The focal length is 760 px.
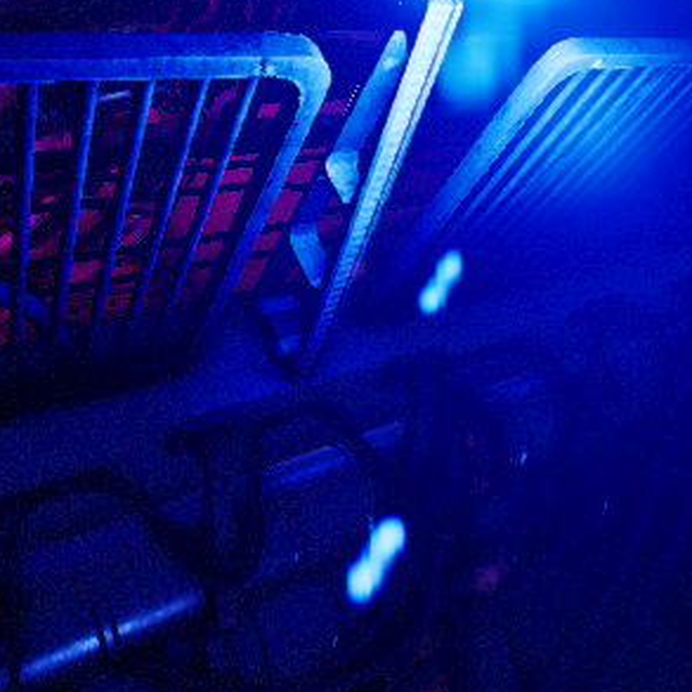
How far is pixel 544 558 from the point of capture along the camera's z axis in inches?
279

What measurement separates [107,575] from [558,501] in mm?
4354

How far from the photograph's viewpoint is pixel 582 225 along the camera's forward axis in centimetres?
522

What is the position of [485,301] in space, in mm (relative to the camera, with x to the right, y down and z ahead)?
(1034, -308, 5463)

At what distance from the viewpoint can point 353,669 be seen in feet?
18.4

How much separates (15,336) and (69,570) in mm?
1934

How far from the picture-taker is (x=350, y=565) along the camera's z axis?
633 centimetres

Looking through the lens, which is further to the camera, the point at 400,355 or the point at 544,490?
the point at 544,490

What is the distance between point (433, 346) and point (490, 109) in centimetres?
772

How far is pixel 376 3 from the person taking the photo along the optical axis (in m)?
9.32

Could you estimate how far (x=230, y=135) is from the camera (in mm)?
2717

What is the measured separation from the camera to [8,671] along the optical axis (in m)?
4.31

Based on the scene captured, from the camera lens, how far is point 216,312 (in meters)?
3.85

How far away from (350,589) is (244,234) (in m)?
3.92

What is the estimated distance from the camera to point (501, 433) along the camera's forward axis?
619cm

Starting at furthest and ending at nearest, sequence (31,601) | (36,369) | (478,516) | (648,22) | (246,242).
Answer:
(648,22)
(478,516)
(31,601)
(36,369)
(246,242)

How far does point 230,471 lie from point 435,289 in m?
1.83

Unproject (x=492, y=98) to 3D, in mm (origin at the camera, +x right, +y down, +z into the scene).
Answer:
(2225, -3632, 11366)

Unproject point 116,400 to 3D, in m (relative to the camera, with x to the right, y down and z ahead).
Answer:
(-1.18, 0.30, 4.09)

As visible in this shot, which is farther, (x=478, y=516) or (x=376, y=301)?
(x=478, y=516)

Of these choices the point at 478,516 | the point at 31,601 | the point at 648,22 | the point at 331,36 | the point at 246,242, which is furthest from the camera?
the point at 648,22

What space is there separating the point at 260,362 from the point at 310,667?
3.00 m

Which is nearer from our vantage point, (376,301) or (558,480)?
(376,301)
